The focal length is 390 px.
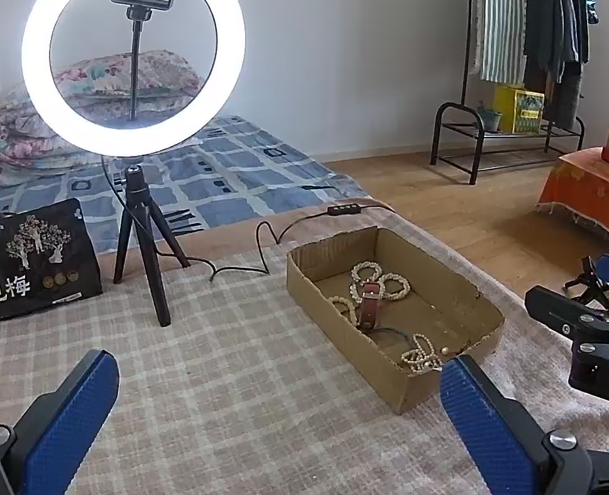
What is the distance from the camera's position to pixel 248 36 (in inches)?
60.58

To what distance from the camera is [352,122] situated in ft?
6.562

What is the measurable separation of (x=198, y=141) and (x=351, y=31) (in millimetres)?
1058

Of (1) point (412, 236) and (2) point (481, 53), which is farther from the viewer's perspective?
(2) point (481, 53)

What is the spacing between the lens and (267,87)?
1.699 metres

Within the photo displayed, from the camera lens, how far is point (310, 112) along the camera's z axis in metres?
1.863

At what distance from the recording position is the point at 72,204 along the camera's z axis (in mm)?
451

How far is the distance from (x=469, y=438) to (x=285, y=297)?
445 millimetres

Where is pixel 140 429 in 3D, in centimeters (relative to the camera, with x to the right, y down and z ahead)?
(-16.0, 18.3, 33.1)

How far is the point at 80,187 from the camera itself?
0.901m

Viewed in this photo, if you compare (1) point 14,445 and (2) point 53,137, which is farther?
(2) point 53,137

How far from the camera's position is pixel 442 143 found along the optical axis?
7.449 feet

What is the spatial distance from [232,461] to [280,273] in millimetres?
310

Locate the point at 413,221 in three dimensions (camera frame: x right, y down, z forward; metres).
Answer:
(0.429, -0.103, 1.487)

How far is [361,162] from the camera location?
6.778 ft

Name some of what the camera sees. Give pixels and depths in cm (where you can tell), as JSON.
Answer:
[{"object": "beads", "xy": [385, 282]}, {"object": "clothes rack", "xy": [514, 37], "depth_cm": 172.5}, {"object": "black printed bag", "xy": [21, 266], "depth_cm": 43.0}, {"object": "box", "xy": [338, 328], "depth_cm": 42.6}, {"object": "lit ring light", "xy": [134, 46]}]

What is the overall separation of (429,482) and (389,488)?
4.0cm

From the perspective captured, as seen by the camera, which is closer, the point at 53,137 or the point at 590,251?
the point at 53,137
